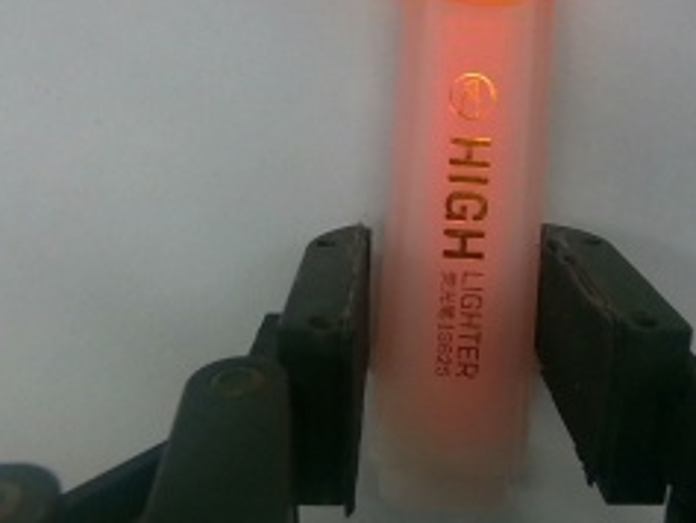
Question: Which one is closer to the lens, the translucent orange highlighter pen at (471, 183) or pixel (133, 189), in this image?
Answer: The translucent orange highlighter pen at (471, 183) is closer to the camera.

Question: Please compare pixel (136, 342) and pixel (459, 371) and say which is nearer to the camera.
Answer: The nearer one is pixel (459, 371).

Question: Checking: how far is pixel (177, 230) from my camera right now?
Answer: 11.5 centimetres, roughly.

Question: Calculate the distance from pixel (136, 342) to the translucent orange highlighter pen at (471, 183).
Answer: The distance is about 6.7 centimetres.

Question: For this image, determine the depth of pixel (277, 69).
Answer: 11.2 centimetres, roughly.

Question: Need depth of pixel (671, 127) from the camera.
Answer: It's roughly 11.0 centimetres from the lens.

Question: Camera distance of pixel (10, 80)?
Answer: Close to 11.5 centimetres.

